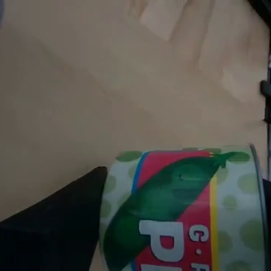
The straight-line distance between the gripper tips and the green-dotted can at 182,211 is 1.4 in.
